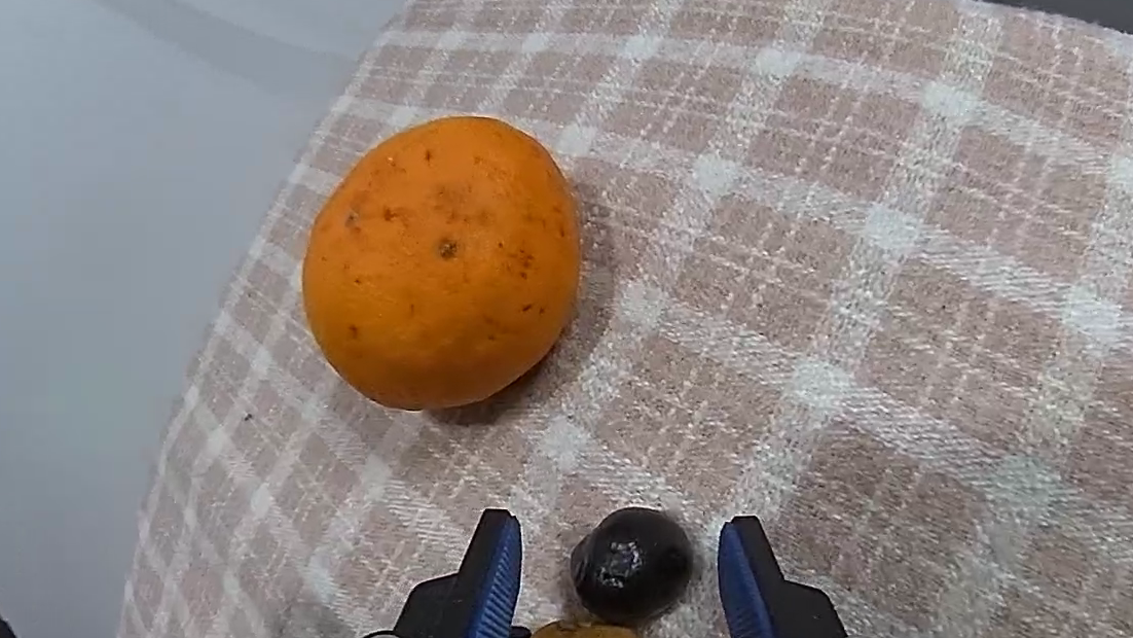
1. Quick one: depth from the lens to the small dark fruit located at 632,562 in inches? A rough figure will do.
5 inches from the camera.
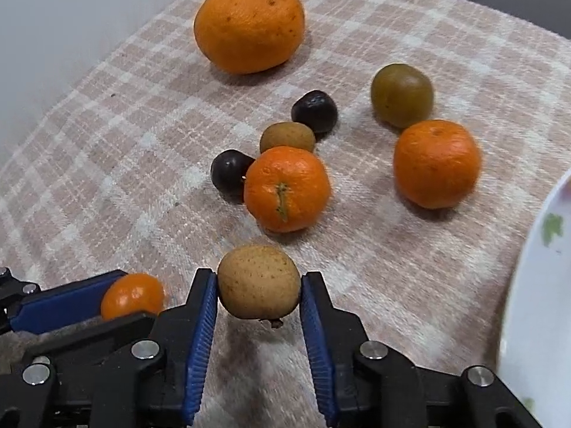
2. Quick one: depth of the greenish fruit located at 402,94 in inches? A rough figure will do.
6 inches from the camera.
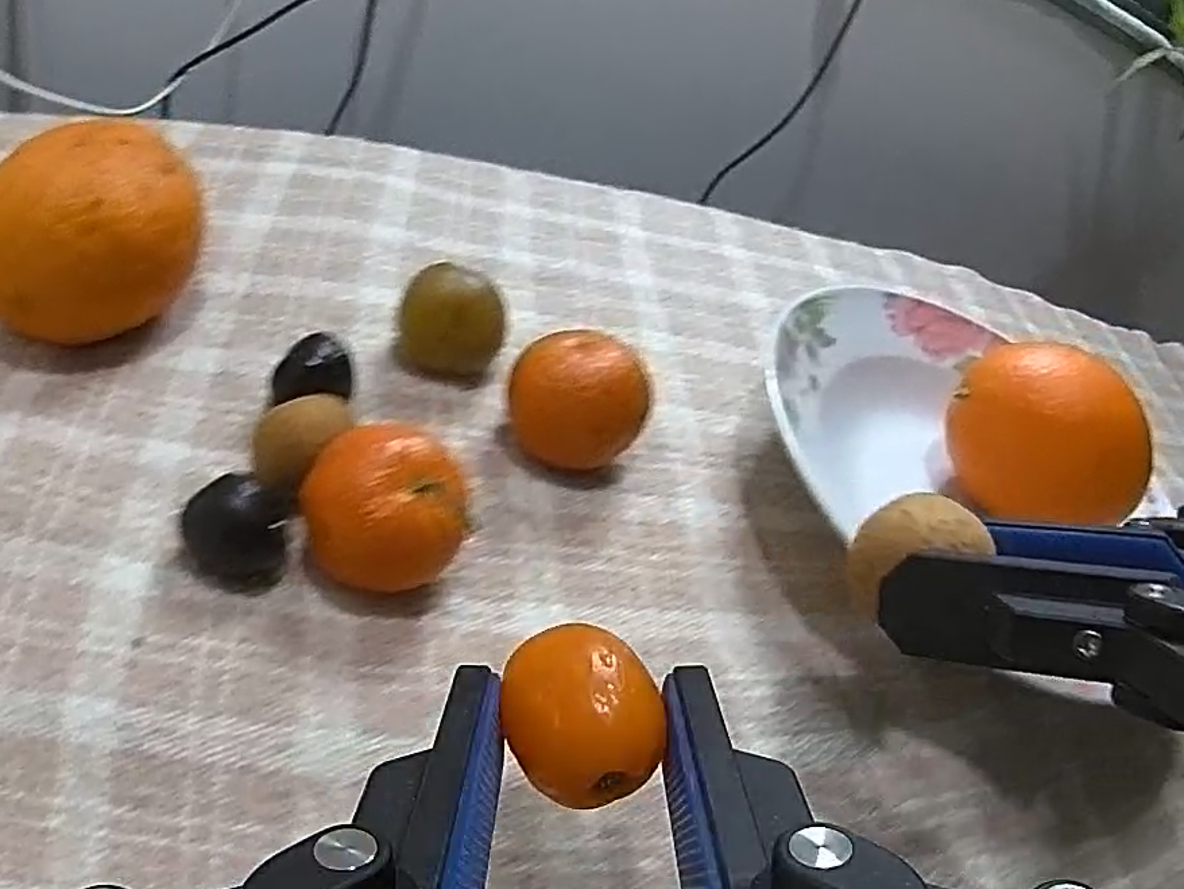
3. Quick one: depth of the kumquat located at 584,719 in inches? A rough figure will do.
4 inches from the camera.
